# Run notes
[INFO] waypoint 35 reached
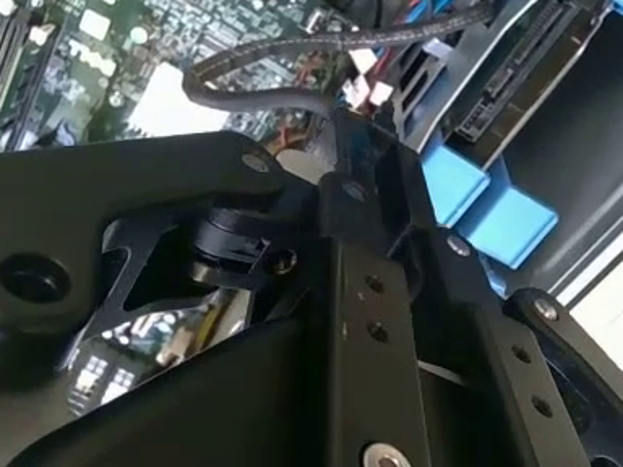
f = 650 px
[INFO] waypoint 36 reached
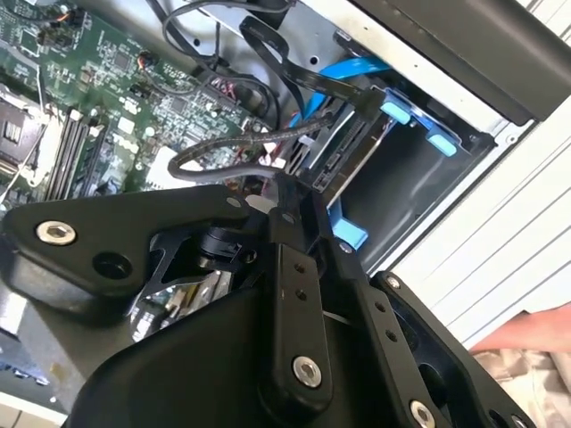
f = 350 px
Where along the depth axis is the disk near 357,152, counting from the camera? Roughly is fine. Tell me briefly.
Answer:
Estimated at 0.20m.
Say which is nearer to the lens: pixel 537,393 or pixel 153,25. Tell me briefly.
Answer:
pixel 153,25
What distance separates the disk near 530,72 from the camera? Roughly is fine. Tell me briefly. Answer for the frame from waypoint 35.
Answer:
Estimated at 0.20m.
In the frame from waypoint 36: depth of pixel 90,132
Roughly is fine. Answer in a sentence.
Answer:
It's 0.32m away.
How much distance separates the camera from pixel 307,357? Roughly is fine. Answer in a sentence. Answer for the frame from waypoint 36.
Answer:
Its depth is about 0.07m.
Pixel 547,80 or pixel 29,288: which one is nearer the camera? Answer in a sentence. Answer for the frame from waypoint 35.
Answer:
Pixel 29,288 is in front.
